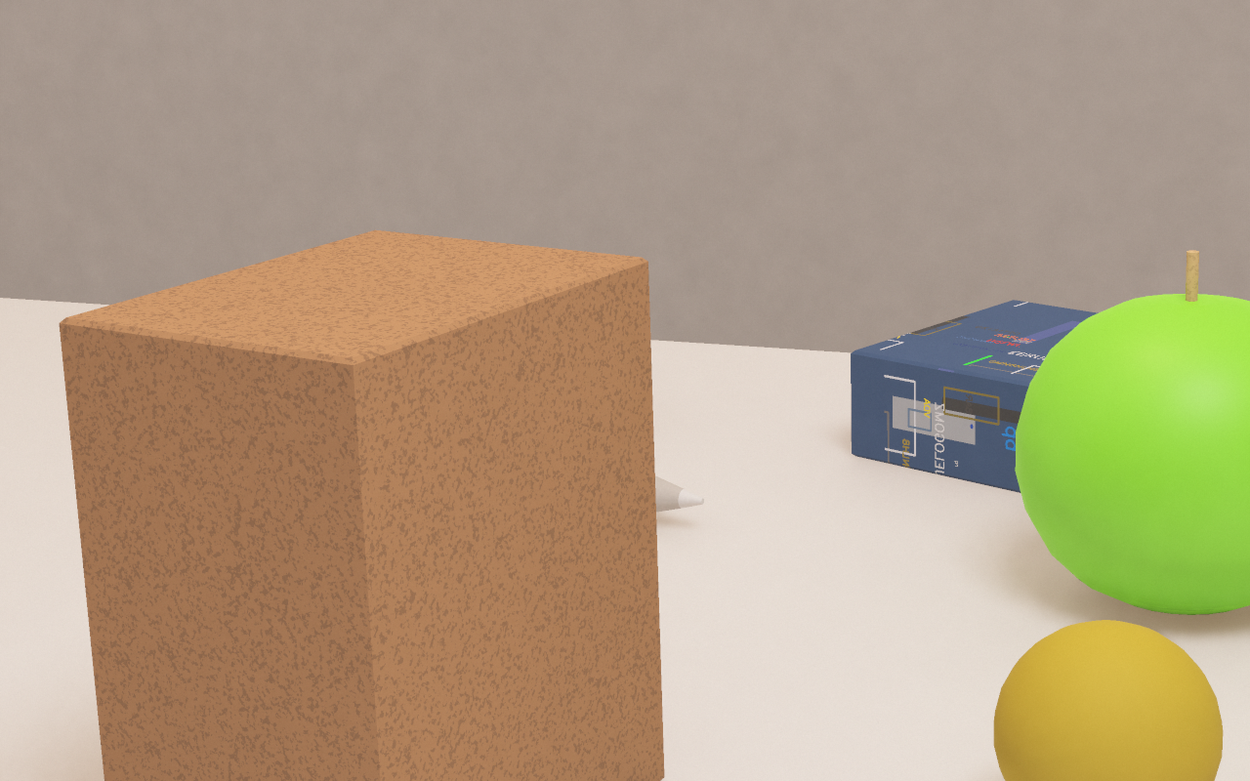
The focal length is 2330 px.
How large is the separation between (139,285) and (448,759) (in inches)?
158.85

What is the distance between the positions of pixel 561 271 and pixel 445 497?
4.9 centimetres

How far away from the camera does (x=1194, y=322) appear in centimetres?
46.6

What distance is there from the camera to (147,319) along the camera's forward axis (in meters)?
0.357

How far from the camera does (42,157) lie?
4310mm

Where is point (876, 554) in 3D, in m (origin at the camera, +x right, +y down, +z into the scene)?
(0.057, 0.037, 0.528)

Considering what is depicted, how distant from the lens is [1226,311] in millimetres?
470

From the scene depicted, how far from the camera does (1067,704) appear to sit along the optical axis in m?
0.369

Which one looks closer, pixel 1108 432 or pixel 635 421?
pixel 635 421

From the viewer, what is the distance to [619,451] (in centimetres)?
38.9

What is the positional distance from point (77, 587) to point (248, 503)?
193 mm

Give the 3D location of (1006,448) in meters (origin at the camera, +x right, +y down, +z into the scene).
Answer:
(0.093, 0.014, 0.568)

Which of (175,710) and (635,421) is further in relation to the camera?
(635,421)

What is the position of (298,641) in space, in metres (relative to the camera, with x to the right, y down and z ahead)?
(-0.049, 0.038, 0.348)

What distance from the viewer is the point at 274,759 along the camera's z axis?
1.170 feet

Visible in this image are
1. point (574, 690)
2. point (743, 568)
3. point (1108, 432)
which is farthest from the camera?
point (743, 568)

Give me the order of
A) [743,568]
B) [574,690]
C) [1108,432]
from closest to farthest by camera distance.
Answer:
1. [574,690]
2. [1108,432]
3. [743,568]

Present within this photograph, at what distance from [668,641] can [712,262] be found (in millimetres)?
3327

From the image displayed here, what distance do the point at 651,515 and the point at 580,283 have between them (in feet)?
0.158

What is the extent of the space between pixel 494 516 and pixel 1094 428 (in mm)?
151

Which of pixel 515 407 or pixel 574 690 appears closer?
pixel 515 407

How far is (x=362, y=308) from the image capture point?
0.360 meters

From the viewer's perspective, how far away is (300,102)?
4046 mm
